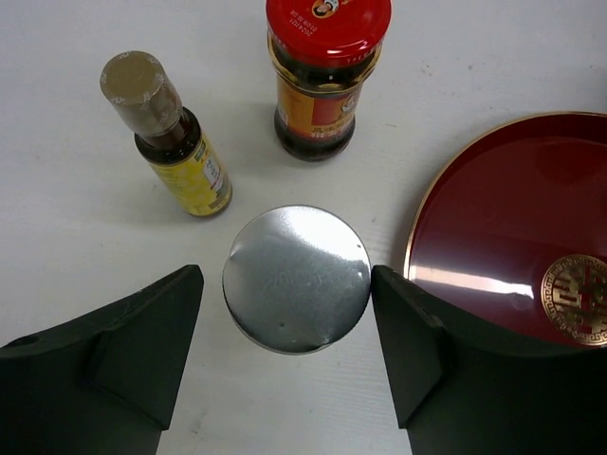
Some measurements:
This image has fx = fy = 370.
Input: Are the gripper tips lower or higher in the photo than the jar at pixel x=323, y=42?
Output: lower
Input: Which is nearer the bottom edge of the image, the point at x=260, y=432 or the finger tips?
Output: the point at x=260, y=432
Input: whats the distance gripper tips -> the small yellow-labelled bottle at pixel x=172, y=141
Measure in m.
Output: 0.098 m
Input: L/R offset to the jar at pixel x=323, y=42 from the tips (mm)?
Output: 18 mm to the right
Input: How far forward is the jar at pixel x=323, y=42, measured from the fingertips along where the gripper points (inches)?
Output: 4.3 in
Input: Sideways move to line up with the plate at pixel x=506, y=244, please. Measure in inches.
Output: 6.9 in to the right
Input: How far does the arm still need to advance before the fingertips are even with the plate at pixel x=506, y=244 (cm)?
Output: 10.0 cm
